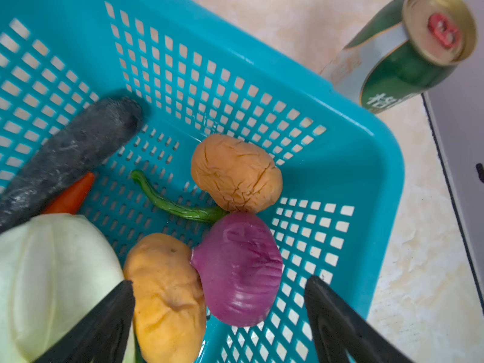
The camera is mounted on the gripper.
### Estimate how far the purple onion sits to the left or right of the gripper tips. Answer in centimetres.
right: 1.3

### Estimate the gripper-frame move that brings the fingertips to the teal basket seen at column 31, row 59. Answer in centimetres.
left: 12.2, up: 8.9, forward: 9.0

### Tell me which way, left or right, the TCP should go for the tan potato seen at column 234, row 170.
right

